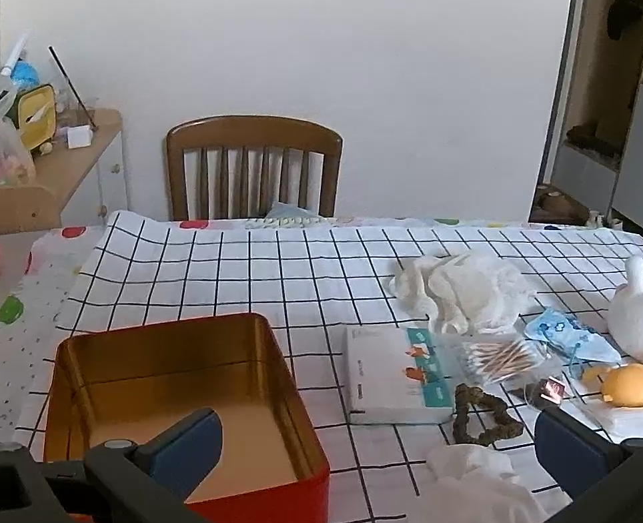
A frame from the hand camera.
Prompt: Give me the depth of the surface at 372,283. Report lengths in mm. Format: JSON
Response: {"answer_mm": 594}

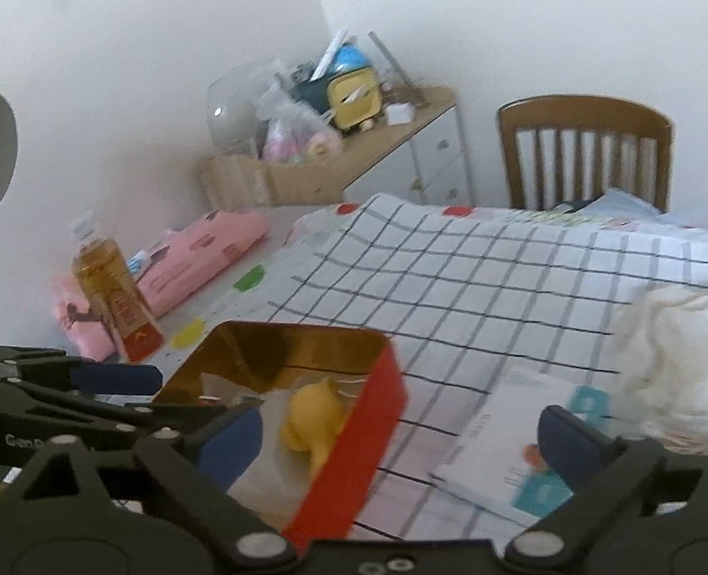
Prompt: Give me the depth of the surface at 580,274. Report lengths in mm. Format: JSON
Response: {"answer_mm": 448}

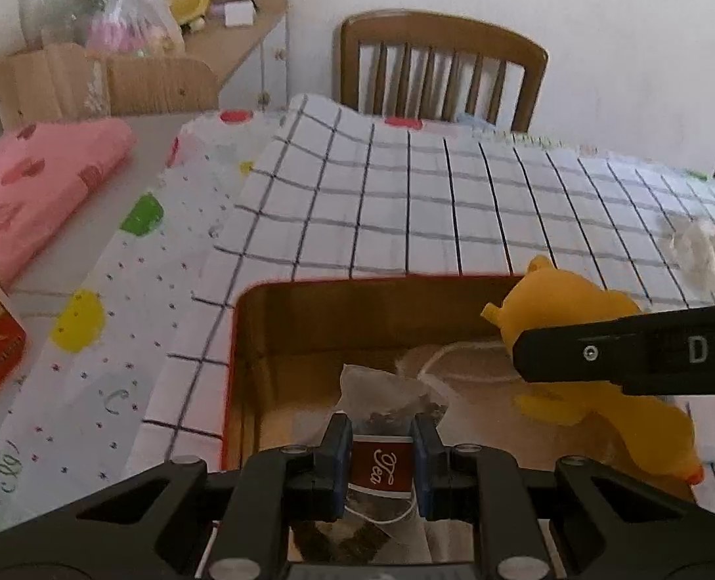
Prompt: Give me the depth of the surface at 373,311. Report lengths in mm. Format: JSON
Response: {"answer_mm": 252}

